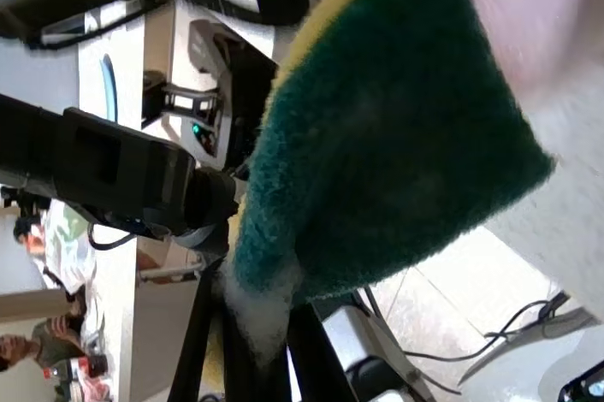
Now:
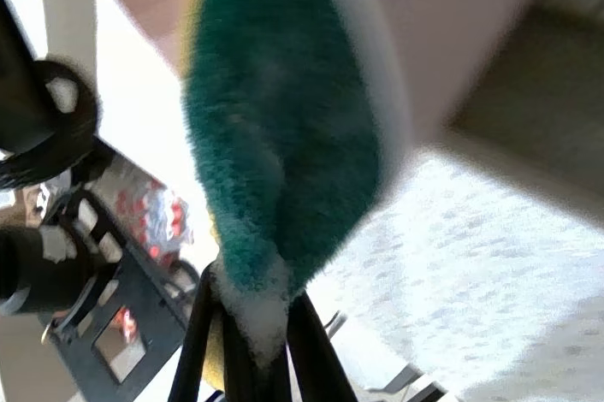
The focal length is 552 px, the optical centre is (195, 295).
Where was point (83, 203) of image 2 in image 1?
hidden
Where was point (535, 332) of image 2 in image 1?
out of view
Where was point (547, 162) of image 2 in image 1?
out of view
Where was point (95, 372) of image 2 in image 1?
hidden
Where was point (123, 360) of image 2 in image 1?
hidden
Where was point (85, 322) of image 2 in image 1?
hidden
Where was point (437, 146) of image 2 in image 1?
out of view
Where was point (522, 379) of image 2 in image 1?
out of view
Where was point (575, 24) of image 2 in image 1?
out of view
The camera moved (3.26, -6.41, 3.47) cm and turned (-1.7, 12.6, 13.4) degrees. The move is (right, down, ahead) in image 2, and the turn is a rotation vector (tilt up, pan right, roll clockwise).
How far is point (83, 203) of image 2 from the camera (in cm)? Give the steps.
Match in image 1: hidden, so can't triangulate
Depth by eye ≈ 55.5 cm
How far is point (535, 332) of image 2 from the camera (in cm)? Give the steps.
Match in image 1: out of view, so can't triangulate
Depth by eye ≈ 20.1 cm
